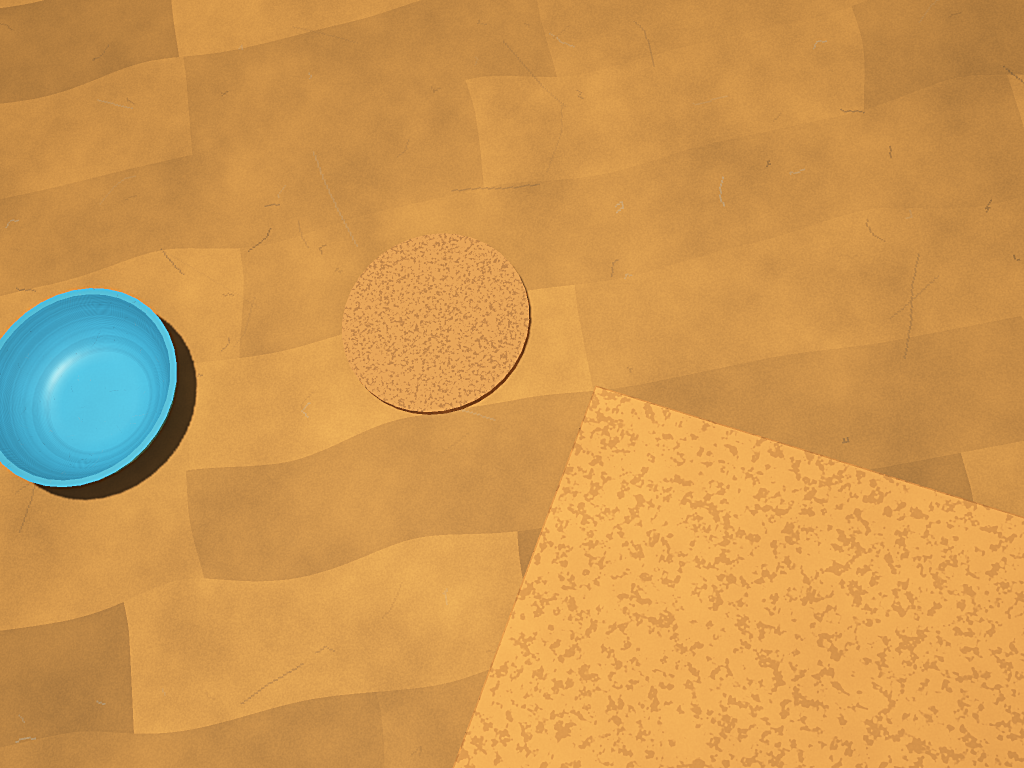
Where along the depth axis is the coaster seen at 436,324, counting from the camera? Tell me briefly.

605 millimetres or so.

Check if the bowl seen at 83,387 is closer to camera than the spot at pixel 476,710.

Nope

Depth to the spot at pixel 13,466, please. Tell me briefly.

Somewhere near 592 millimetres.

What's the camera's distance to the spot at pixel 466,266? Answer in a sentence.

The camera is 612 millimetres from the spot at pixel 466,266.

